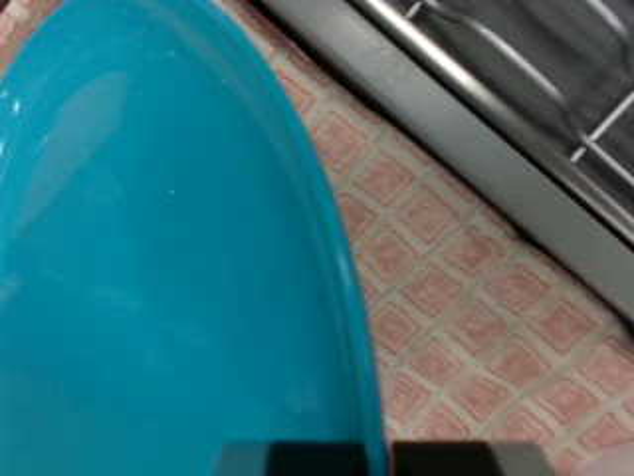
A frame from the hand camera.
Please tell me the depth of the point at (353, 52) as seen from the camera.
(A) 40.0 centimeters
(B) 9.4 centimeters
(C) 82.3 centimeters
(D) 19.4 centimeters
(D)

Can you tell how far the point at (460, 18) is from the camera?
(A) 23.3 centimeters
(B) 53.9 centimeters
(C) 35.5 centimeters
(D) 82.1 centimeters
(A)

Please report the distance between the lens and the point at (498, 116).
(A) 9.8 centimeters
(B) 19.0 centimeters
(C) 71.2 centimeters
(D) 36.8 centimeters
(B)

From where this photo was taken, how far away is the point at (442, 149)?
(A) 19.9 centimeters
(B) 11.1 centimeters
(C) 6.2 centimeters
(A)

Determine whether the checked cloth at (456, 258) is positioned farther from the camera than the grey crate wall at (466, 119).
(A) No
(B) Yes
(B)

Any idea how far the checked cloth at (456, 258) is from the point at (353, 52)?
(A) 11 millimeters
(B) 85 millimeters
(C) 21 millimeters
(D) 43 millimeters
(B)

